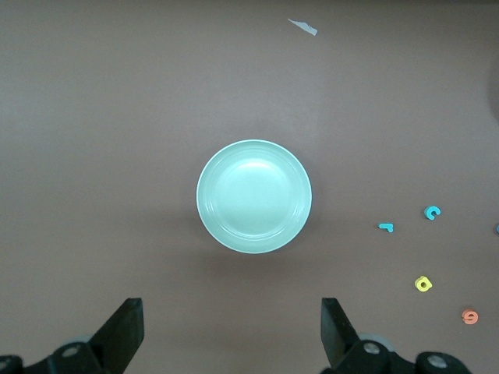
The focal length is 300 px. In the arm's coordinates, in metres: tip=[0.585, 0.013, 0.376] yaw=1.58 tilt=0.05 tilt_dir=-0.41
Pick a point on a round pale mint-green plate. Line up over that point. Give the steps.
Round pale mint-green plate: pixel (253, 196)
Where the gripper would land: (250, 197)
Error right in the image ≈ 0.006 m
Error up in the image ≈ 0.002 m
Image right, in the arm's axes = (cos(yaw), sin(yaw)) = (cos(1.58), sin(1.58)) = (-0.009, 1.000)
Image up, in the arm's axes = (-sin(yaw), cos(yaw)) = (-1.000, -0.009)
Move = error right × image right + error up × image up = 0.006 × (-0.009, 1.000) + 0.002 × (-1.000, -0.009) = (-0.002, 0.006) m
New position = tip + move = (0.585, 0.013) + (-0.002, 0.006) = (0.583, 0.019) m
Length of the move = √((-0.002)² + 0.006²) = 0.006 m
Lined up already (within 0.02 m)? 0.006 < 0.02, so yes
